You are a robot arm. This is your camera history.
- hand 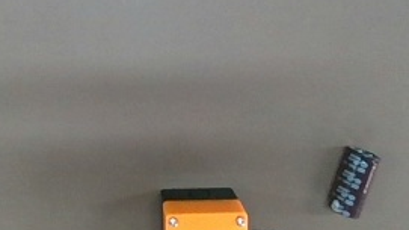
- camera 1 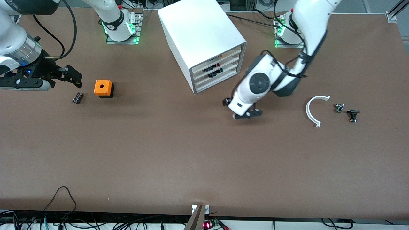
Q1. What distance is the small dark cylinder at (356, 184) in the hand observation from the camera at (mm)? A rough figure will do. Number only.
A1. 545

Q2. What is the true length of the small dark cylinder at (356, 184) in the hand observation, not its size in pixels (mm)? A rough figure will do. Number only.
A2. 64

